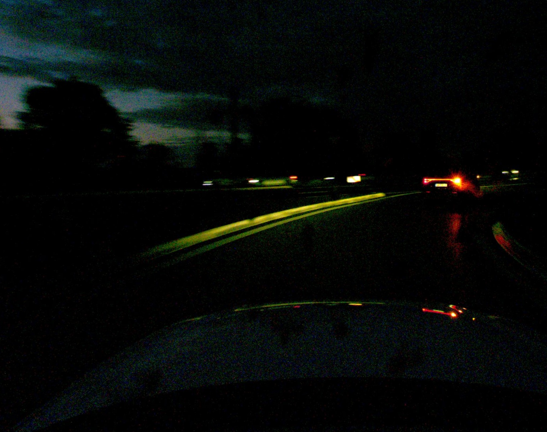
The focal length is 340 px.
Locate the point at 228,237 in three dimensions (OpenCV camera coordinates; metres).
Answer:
(-0.95, 0.45, 8.22)

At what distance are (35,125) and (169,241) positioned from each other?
40937 millimetres

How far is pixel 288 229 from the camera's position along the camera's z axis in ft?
29.8

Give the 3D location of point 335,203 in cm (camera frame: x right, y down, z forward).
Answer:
(270, -51, 1459)

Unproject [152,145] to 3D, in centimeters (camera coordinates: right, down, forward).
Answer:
(-1680, -1019, 5218)

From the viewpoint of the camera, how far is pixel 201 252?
22.5ft

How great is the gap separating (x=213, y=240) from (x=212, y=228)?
851mm

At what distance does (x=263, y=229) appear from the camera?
926cm

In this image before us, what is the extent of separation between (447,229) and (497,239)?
4.85 ft

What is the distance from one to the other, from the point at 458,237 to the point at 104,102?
42869 mm

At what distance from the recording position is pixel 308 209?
41.9 feet

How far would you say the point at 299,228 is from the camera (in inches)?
362

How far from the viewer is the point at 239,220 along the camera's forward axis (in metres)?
9.89

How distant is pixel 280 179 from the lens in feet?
108

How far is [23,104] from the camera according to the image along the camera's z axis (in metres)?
39.0

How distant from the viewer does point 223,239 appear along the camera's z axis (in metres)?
8.13
